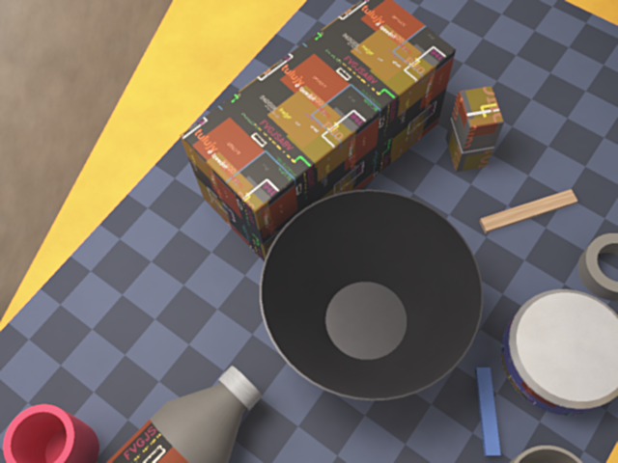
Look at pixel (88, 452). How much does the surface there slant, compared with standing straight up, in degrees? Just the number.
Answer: 2
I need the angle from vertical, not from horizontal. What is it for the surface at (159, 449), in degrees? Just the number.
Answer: 84
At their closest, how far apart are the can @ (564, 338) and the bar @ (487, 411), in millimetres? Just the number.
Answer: 10
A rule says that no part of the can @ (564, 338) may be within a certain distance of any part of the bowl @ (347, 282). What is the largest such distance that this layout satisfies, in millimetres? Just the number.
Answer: 44
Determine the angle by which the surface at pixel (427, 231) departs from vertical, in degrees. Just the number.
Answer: 27
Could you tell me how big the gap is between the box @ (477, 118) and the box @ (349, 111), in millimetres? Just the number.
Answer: 14
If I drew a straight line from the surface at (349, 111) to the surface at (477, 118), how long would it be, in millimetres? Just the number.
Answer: 103
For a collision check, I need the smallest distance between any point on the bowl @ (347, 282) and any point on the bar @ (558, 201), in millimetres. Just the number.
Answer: 75
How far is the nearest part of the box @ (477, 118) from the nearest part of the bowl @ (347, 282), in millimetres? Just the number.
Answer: 78
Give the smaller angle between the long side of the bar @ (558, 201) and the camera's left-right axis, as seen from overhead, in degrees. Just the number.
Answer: 19
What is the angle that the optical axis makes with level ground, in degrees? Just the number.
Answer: 65
